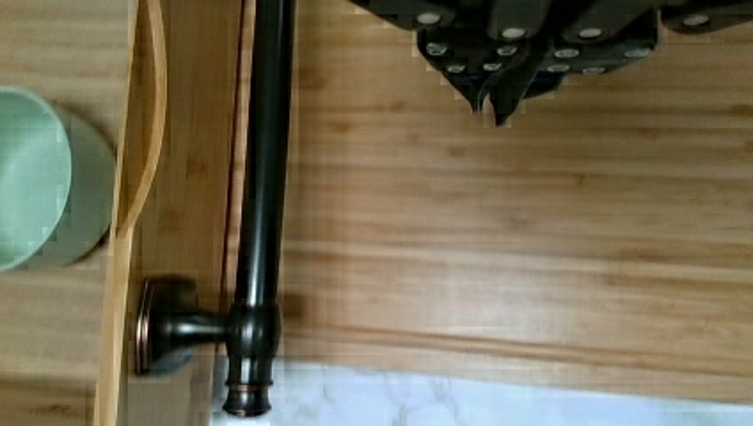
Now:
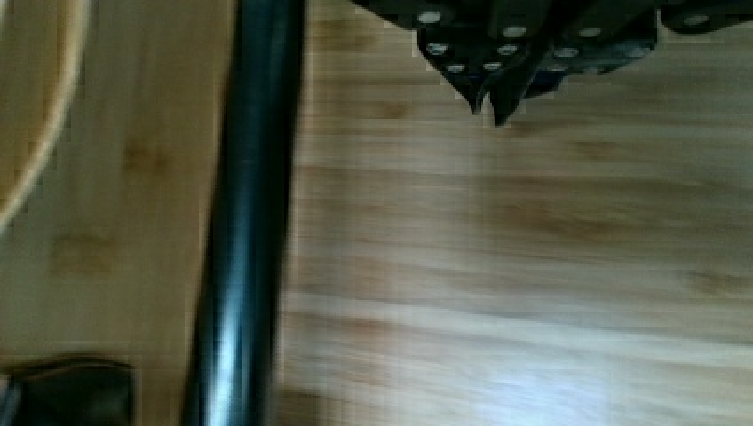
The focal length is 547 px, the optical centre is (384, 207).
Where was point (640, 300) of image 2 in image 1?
[477, 239]
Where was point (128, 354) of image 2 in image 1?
[192, 275]
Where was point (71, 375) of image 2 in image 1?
[171, 284]
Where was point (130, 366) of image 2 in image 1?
[194, 281]
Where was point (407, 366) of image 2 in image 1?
[350, 281]
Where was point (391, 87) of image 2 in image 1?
[338, 114]
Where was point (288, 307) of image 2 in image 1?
[279, 250]
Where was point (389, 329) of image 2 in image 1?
[340, 260]
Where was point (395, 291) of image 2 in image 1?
[342, 238]
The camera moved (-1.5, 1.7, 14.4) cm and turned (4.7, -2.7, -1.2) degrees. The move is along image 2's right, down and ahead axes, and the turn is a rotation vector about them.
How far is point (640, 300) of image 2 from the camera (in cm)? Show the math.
In image 1: (477, 239)
Lens distortion: small
With the camera's turn undone = (477, 239) rotated by (-4.7, 2.7, 1.2) degrees = (503, 287)
Disparity in x = 503 − 640 = -137 px
Pixels from centre = 503 − 384 = 119 px
Depth = (focal length × move right − pixels from centre × move ahead) / disparity = (547 × (-1.5) − 119 × 14.4) / (-137) = (-820.5 − 1713.6) / (-137) = -2534.1 / (-137) = 18.5 cm
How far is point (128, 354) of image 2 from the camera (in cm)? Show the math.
In image 1: (192, 275)
Lens distortion: small
With the camera's turn undone = (192, 275) rotated by (-4.7, 2.7, 1.2) degrees = (216, 316)
Disparity in x = 216 − 128 = 88 px
Pixels from centre = 216 − 384 = -168 px
Depth = (focal length × move right − pixels from centre × move ahead) / disparity = (547 × (-1.5) − (-168) × 14.4) / 88 = (-820.5 − (-2419.2)) / 88 = 1598.7 / 88 = 18.2 cm
